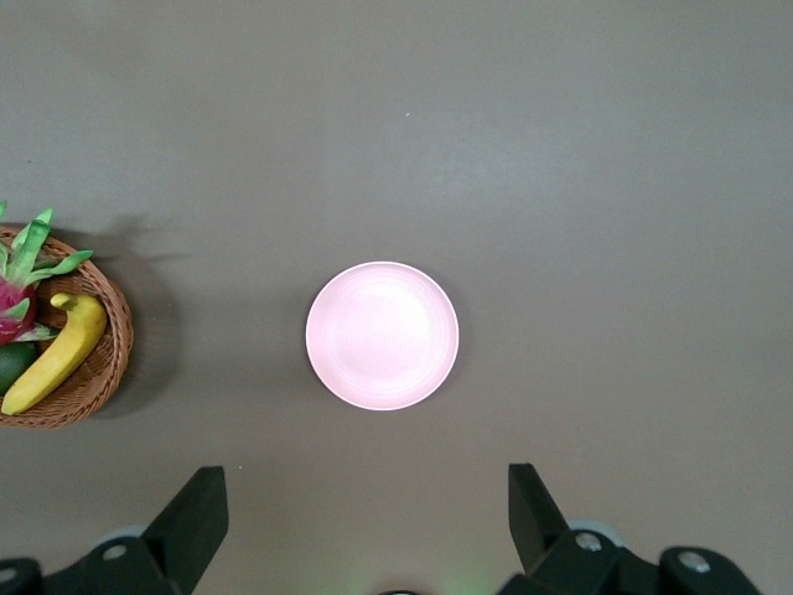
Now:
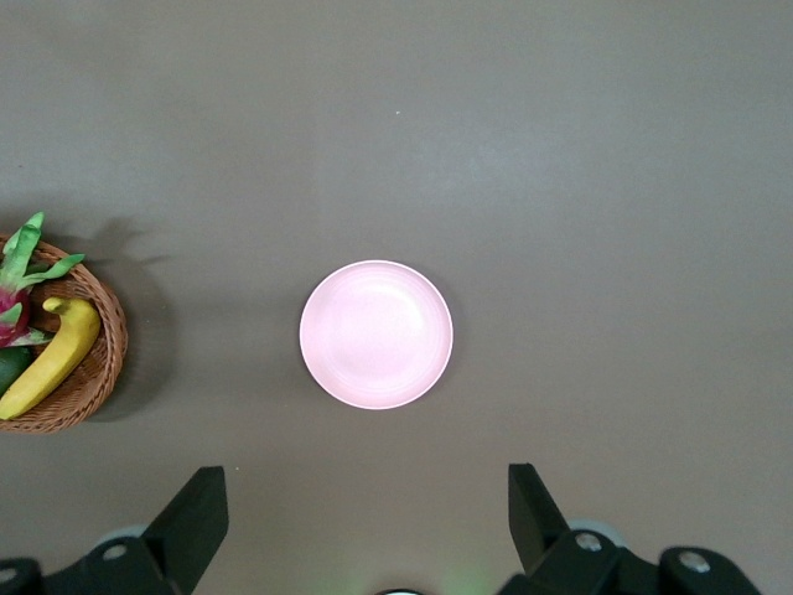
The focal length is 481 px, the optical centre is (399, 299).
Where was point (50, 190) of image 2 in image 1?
[58, 185]
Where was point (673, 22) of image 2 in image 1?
[682, 30]
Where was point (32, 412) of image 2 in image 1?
[37, 407]
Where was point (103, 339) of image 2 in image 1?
[109, 335]
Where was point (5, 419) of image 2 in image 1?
[9, 414]
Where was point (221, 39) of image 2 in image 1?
[232, 38]
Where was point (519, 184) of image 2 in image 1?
[527, 187]
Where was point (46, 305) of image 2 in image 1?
[54, 301]
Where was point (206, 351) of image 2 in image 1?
[211, 349]
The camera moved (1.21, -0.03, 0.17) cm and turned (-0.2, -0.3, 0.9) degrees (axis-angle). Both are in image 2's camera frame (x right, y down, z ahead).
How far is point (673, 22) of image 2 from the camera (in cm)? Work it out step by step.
Same point in image 1: (682, 30)
Lens distortion: small
Corrected for the turn = (682, 30) rotated by (0.2, 0.3, -0.9) degrees = (682, 22)
Disparity in x = 682 − 673 = 9 px, too small to triangulate
Estimated depth ≈ 58.3 cm
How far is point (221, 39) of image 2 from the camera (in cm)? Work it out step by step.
Same point in image 1: (232, 38)
Lens distortion: small
Corrected for the turn = (232, 38) rotated by (0.2, 0.3, -0.9) degrees = (230, 39)
Disparity in x = 230 − 221 = 9 px, too small to triangulate
Estimated depth ≈ 58.4 cm
